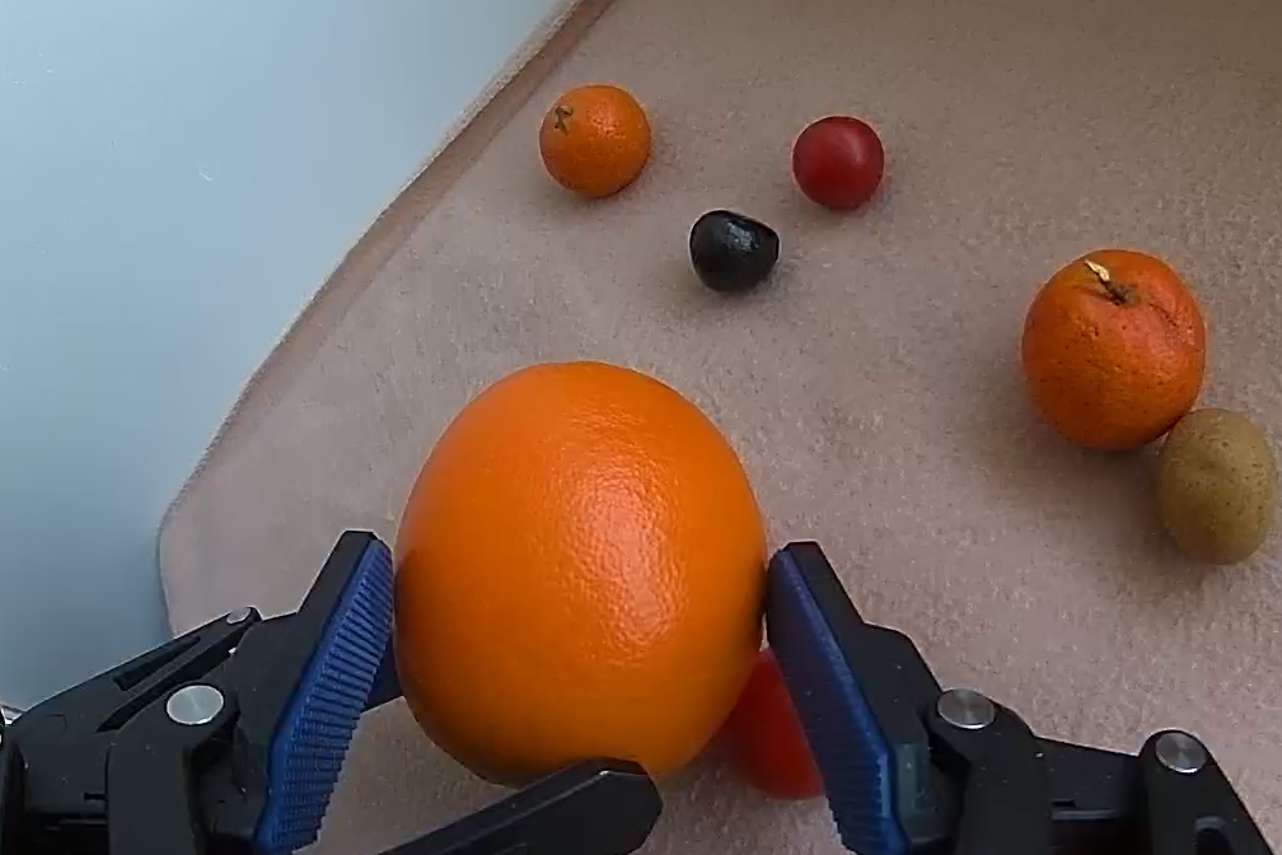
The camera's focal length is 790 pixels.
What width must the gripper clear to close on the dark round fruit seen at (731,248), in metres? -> 0.023 metres
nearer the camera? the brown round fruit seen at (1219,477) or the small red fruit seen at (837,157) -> the brown round fruit
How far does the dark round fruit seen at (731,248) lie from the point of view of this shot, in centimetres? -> 19.7 centimetres
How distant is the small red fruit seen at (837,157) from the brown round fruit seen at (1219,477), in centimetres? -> 12.4 centimetres
